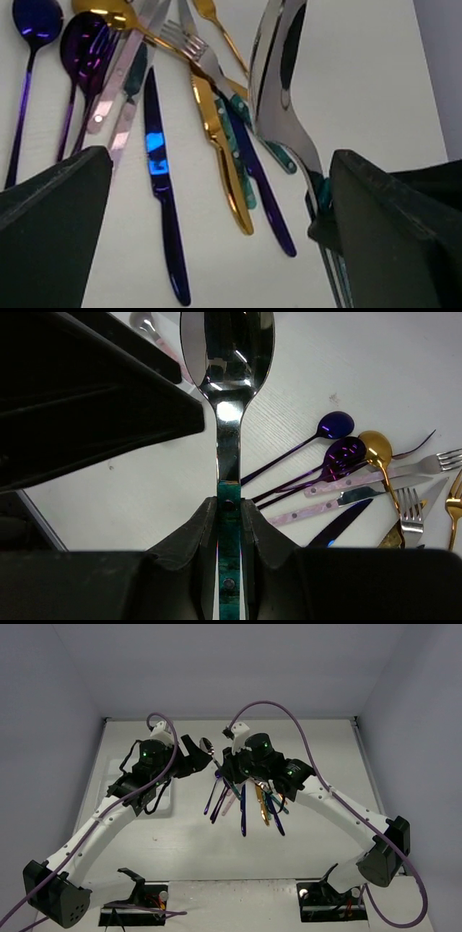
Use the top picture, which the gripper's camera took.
Distance the end effector must still advance to draw even with the gold knife seen at (219, 152) (mm)? -> 179 millimeters
Does the end effector have to travel left to line up with the gold knife seen at (219, 152)? Return a boolean. -> true
Please estimate the fingertips' distance from the dark blue knife seen at (157, 172). In mm, please. -> 285 millimeters
